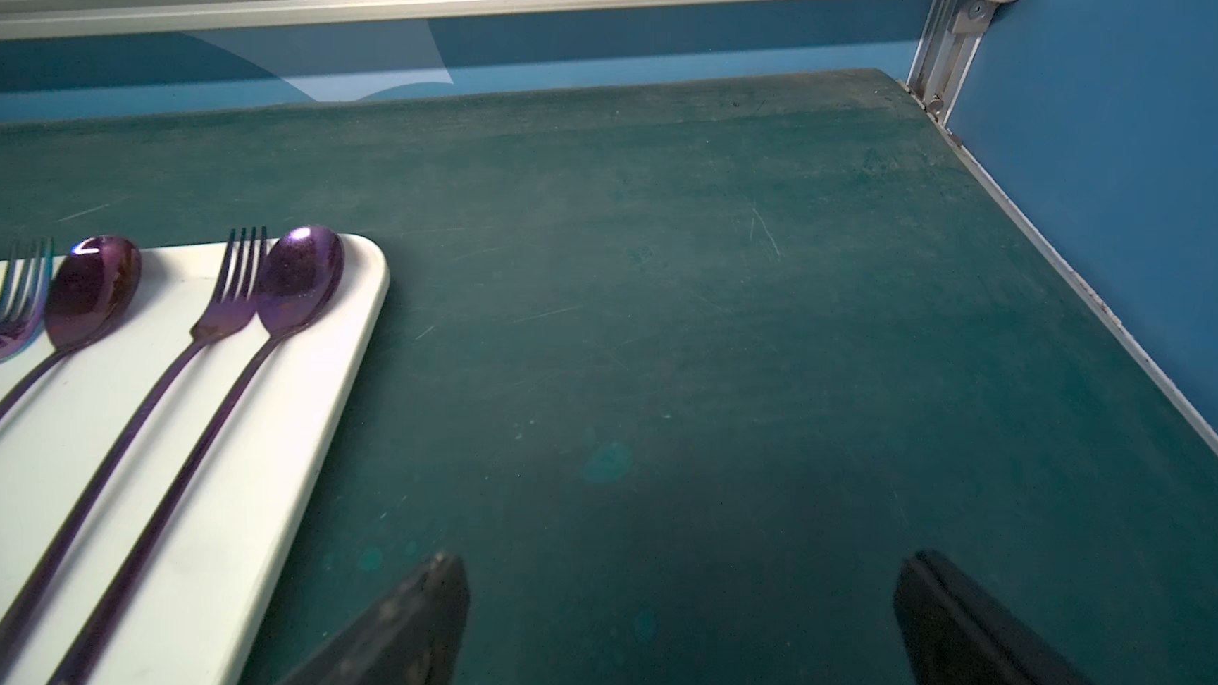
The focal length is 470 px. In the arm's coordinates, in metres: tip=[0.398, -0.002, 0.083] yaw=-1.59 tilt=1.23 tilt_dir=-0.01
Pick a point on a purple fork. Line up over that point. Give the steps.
Purple fork: pixel (232, 288)
Going straight down, the gripper lands at: (670, 682)
Offset right in the image ~ -0.230 m
Offset up in the image ~ 0.155 m
Image right, in the arm's axes = (cos(yaw), sin(yaw)) = (cos(-1.59), sin(-1.59)) = (-0.019, -1.000)
Image up, in the arm's axes = (-sin(yaw), cos(yaw)) = (1.000, -0.019)
Move = offset right * image right + offset up * image up = -0.230 * (-0.019, -1.000) + 0.155 * (1.000, -0.019) = (0.159, 0.227) m
New position = tip + move = (0.398, -0.002) + (0.159, 0.227) = (0.557, 0.225) m
Distance to move = sqrt(0.159**2 + 0.227**2) = 0.277 m
Lined up before the move (within 0.02 m)? 0.277 >= 0.02, so no
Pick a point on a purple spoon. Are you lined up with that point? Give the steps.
Purple spoon: pixel (299, 279)
Going straight down, the gripper lands at: (670, 682)
Offset right in the image ~ -0.194 m
Offset up in the image ~ 0.158 m
Image right, in the arm's axes = (cos(yaw), sin(yaw)) = (cos(-1.59), sin(-1.59)) = (-0.019, -1.000)
Image up, in the arm's axes = (-sin(yaw), cos(yaw)) = (1.000, -0.019)
Move = offset right * image right + offset up * image up = -0.194 * (-0.019, -1.000) + 0.158 * (1.000, -0.019) = (0.162, 0.191) m
New position = tip + move = (0.398, -0.002) + (0.162, 0.191) = (0.560, 0.189) m
Distance to move = sqrt(0.162**2 + 0.191**2) = 0.250 m
Lined up (within 0.02 m)? 0.250 >= 0.02, so no
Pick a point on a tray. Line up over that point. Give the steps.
Tray: pixel (217, 542)
Going straight down, the gripper lands at: (670, 682)
Offset right in the image ~ -0.167 m
Offset up in the image ~ 0.038 m
Image right, in the arm's axes = (cos(yaw), sin(yaw)) = (cos(-1.59), sin(-1.59)) = (-0.019, -1.000)
Image up, in the arm's axes = (-sin(yaw), cos(yaw)) = (1.000, -0.019)
Move = offset right * image right + offset up * image up = -0.167 * (-0.019, -1.000) + 0.038 * (1.000, -0.019) = (0.041, 0.166) m
New position = tip + move = (0.398, -0.002) + (0.041, 0.166) = (0.439, 0.164) m
Distance to move = sqrt(0.041**2 + 0.166**2) = 0.171 m
Lined up before the move (within 0.02 m)? 0.171 >= 0.02, so no
